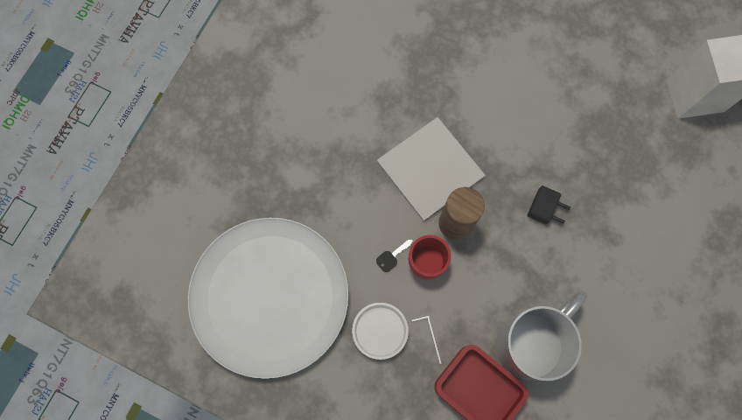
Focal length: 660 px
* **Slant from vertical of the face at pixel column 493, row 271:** 90 degrees
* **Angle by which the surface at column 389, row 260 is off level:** 1 degree
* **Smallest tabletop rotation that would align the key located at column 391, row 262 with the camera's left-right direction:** 40 degrees
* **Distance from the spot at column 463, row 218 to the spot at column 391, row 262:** 0.120 m
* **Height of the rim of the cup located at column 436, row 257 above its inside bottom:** 0.041 m
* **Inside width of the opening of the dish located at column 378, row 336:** 0.060 m
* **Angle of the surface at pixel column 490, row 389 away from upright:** 90 degrees
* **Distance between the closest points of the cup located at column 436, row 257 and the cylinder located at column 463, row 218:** 0.015 m
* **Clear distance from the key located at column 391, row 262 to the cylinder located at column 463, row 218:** 0.037 m
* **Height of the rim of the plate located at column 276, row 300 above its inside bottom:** 0.015 m
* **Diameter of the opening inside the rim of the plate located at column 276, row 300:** 0.185 m
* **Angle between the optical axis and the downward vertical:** 14 degrees
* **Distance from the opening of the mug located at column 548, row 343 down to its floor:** 0.070 m
